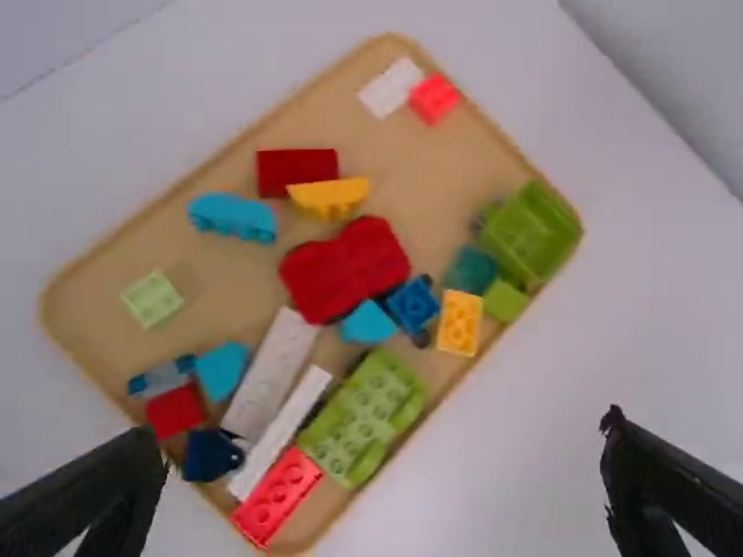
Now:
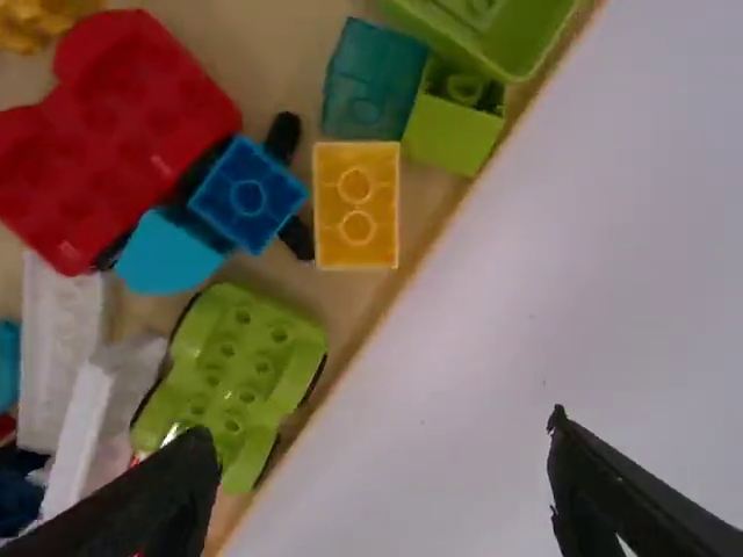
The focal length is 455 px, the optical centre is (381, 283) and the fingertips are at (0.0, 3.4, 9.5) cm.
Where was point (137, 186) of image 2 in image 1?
[362, 288]
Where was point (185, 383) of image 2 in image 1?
[345, 401]
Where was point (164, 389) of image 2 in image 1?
[331, 403]
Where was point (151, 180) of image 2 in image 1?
[370, 287]
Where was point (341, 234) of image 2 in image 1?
[449, 334]
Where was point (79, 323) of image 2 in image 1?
[292, 354]
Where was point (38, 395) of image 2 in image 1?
[250, 394]
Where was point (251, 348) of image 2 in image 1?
[390, 386]
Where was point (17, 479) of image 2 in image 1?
[228, 440]
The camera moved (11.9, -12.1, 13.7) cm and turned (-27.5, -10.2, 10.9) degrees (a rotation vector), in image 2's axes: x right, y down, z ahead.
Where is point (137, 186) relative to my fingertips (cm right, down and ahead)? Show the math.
Match in image 1: (362, 288)
Lens distortion: small
Without the rotation = (362, 288) rotated by (27.5, 10.2, -10.9) degrees = (426, 48)
Shift in x = 426 - 137 = 289 px
Pixels from centre = 426 - 381 = 45 px
Depth = (focal length * move right - pixels from centre * move ahead) / shift = (455 * 11.9 - 45 * 13.7) / 289 = (5414.5 - 616.5) / 289 = 4798 / 289 = 16.6 cm
Right of the camera = (x - centre x) * depth / focal length = (137 - 381) * 16.6 / 455 = -8.9 cm
Down from the camera = (y - centre y) * depth / focal length = (186 - 283) * 16.6 / 455 = -3.5 cm
Offset = (right, down, depth) - fingertips = (-8.9, -3.5, 16.6) - (0.0, 3.4, 9.5) = (-8.9, -6.9, 7.1) cm
Between the fingers? no
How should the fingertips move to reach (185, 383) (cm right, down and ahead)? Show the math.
Match in image 1: (345, 401)
Lens distortion: small
Without the rotation = (345, 401) rotated by (27.5, 10.2, -10.9) degrees = (429, 176)
Shift in x = 429 - 185 = 244 px
Pixels from centre = 429 - 381 = 48 px
Depth = (focal length * move right - pixels from centre * move ahead) / shift = (455 * 11.9 - 48 * 13.7) / 244 = (5414.5 - 657.6) / 244 = 4756.9 / 244 = 19.5 cm
Right of the camera = (x - centre x) * depth / focal length = (185 - 381) * 19.5 / 455 = -8.4 cm
Down from the camera = (y - centre y) * depth / focal length = (383 - 283) * 19.5 / 455 = 4.3 cm
Offset = (right, down, depth) - fingertips = (-8.4, 4.3, 19.5) - (0.0, 3.4, 9.5) = (-8.4, 0.9, 10.0) cm
Between the fingers? no
